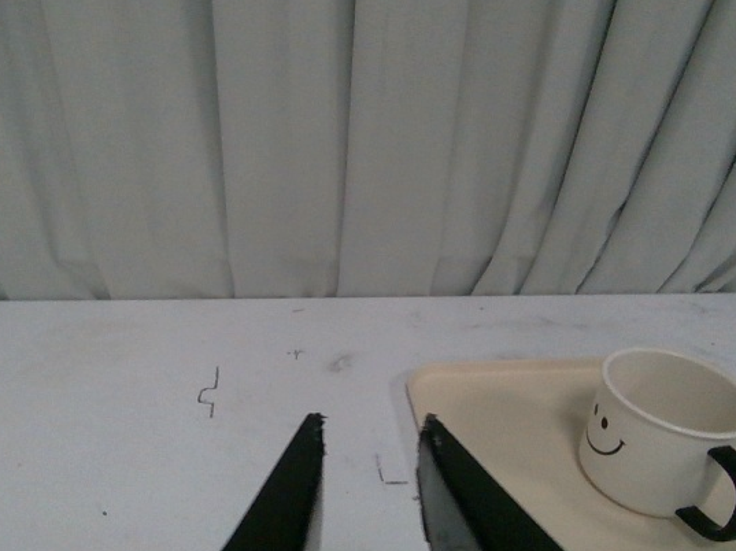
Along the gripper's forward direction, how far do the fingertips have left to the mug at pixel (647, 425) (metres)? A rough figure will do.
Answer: 0.17
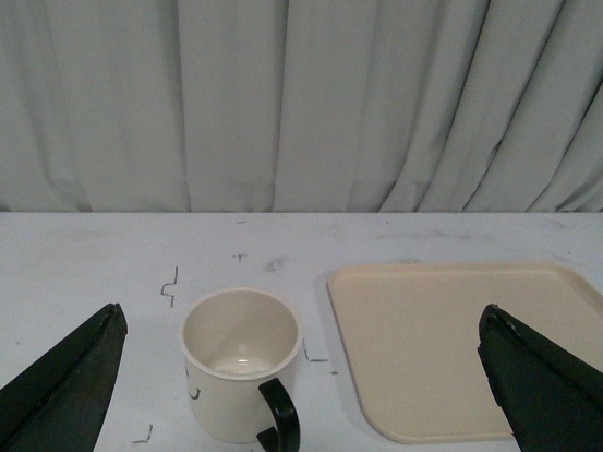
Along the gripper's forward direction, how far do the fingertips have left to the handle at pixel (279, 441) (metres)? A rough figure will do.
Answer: 0.09
